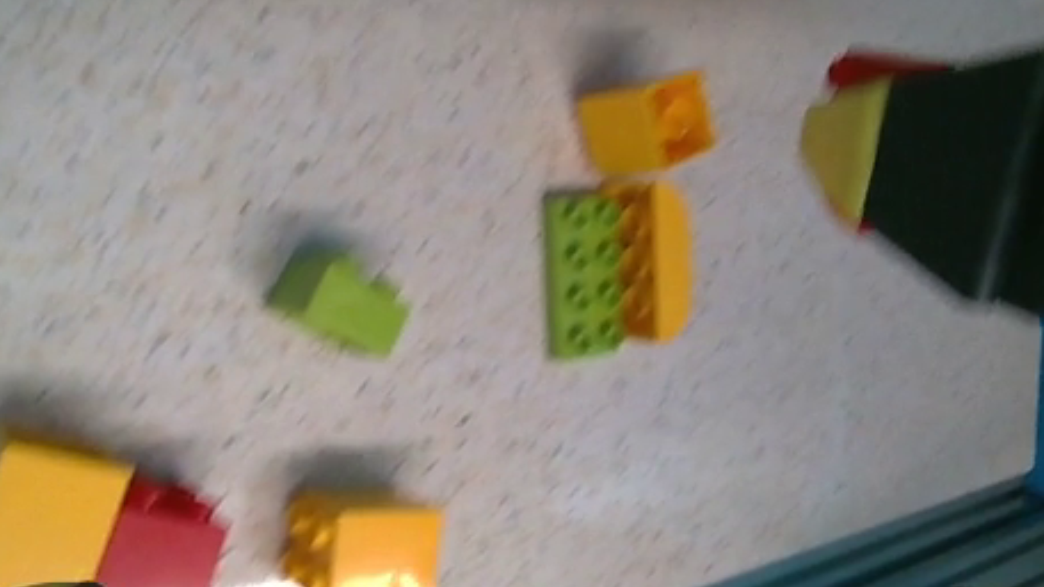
**Question:** Point to an orange brick, then give the depth in cm.
**Answer:** <645, 124>, 32.4 cm

**Question:** Point to a green brick.
**Answer:** <339, 307>

**Question:** Where in the image do you see an orange cube, and how far from the camera (in cm)?
**Answer:** <362, 551>, 27.7 cm

